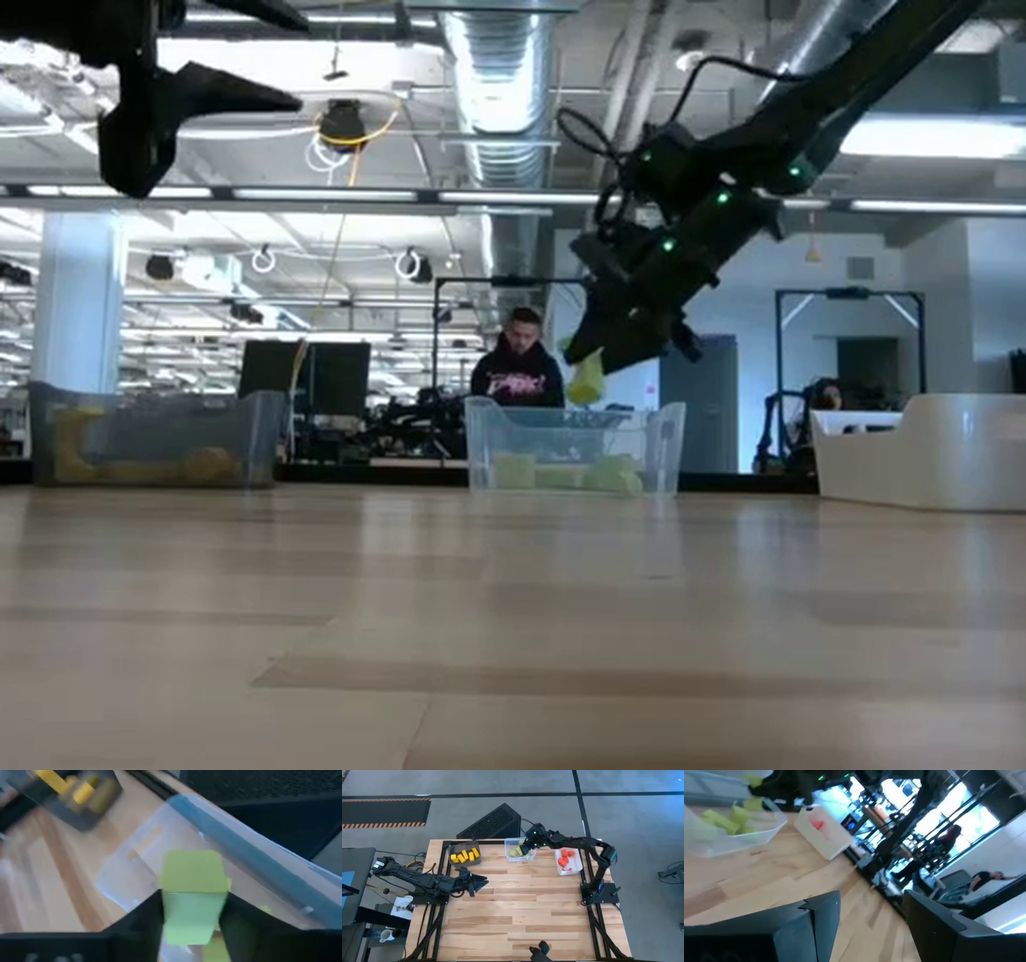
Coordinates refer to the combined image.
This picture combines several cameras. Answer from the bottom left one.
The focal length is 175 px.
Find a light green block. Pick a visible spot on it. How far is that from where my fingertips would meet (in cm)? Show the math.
Where the fingertips would meet: pixel (189, 897), depth: about 10.9 cm
Light green block: pixel (193, 896), depth: about 8.2 cm
Forward = object depth - fingertip depth = 8.2 - 10.9 = -2.7 cm
Right of the fingertips: about -0.1 cm
Down from the fingertips: about -0.5 cm
Total distance = sqrt(forward^2 + right^2 + down^2) = sqrt((-2.7)^2 + (-0.1)^2 + (-0.5)^2) = 2.7 cm
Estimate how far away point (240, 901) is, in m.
0.09
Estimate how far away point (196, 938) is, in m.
0.11
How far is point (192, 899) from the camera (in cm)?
8.3
